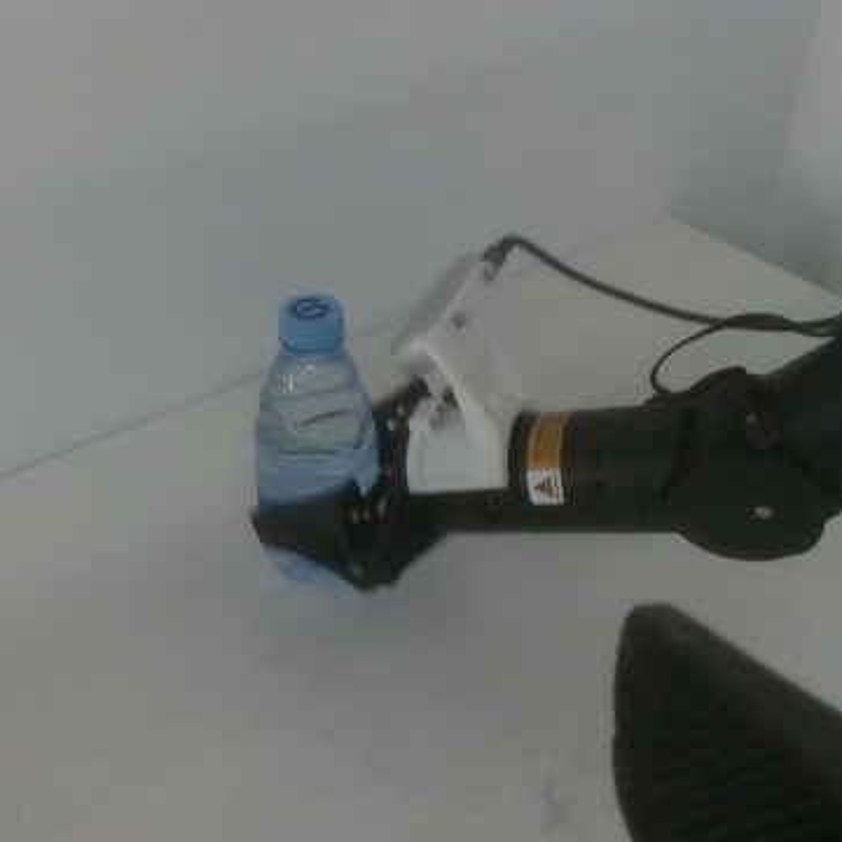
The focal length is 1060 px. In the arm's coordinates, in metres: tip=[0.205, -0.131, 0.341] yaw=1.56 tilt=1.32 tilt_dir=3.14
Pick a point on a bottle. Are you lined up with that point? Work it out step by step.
Bottle: pixel (314, 433)
Spot straight below the gripper: below the image
Error right in the image ≈ 0.014 m
Error up in the image ≈ 0.336 m
Image right, in the arm's axes = (cos(yaw), sin(yaw)) = (cos(1.56), sin(1.56)) = (0.011, 1.000)
Image up, in the arm's axes = (-sin(yaw), cos(yaw)) = (-1.000, 0.011)
Move = error right × image right + error up × image up = 0.014 × (0.011, 1.000) + 0.336 × (-1.000, 0.011) = (-0.336, 0.018) m
Goal = tip + move = (0.205, -0.131) + (-0.336, 0.018) = (-0.131, -0.113) m
Length of the move = √((-0.336)² + 0.018²) = 0.336 m
Lined up (within 0.02 m)? 0.336 ≥ 0.02, so no
